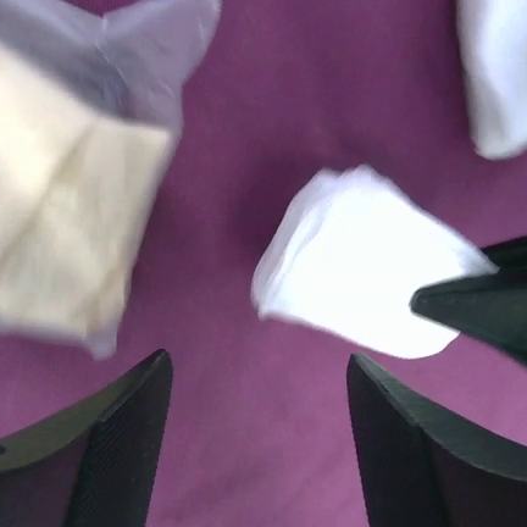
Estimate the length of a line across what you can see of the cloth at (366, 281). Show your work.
Actual size: about 5.0 cm
Edges: (336, 334), (412, 204)
Apparent size = sqrt((412 - 336)^2 + (334 - 204)^2) = 151 px
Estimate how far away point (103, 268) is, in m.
0.131
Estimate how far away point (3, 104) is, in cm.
10.2
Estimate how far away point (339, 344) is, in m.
0.199
